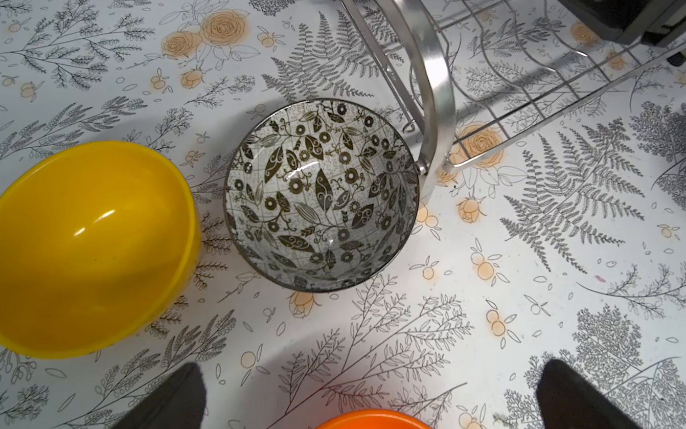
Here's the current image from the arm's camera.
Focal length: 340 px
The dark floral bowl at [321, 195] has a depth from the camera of 0.260 metres.
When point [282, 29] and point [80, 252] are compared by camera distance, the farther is point [282, 29].
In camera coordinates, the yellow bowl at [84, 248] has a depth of 0.238 metres.
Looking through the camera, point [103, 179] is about 0.230 metres away.
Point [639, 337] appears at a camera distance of 0.241 metres.
